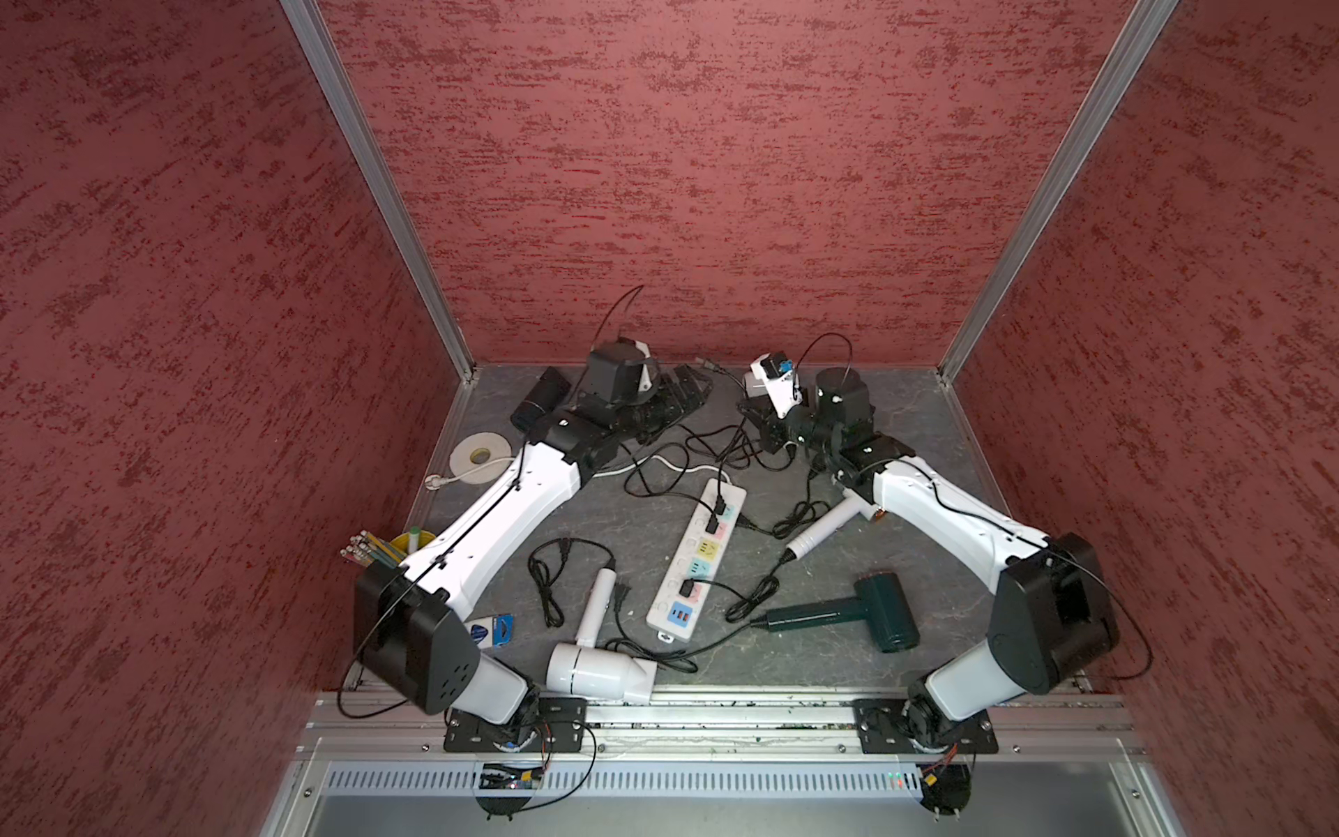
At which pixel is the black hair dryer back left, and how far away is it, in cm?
(532, 413), 107.4 cm
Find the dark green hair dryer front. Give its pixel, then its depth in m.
(879, 596), 0.835 m
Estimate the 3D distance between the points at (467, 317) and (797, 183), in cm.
77.0
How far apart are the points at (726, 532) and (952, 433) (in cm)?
58.4
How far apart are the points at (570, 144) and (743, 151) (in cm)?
29.4
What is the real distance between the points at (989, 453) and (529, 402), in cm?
101.7
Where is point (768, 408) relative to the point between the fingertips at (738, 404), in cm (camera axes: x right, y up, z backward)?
3.5, -0.8, 8.3
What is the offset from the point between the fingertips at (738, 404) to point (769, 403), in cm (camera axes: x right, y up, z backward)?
3.5, -0.1, 9.3
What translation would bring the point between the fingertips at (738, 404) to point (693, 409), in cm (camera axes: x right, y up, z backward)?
-7.7, -1.1, 14.6
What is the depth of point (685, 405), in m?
0.687
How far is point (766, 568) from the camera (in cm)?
91.9
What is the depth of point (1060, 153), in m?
0.866
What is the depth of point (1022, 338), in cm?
101.2
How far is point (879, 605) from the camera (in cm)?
82.8
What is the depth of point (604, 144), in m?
0.853
